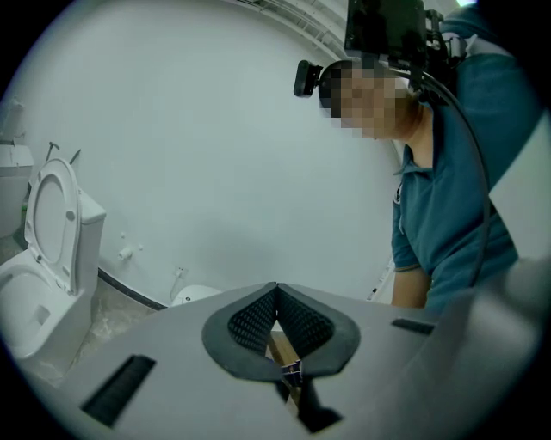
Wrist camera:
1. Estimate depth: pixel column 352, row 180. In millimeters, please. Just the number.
503
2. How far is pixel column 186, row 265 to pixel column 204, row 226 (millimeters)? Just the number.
236
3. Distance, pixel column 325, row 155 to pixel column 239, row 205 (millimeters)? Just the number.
397
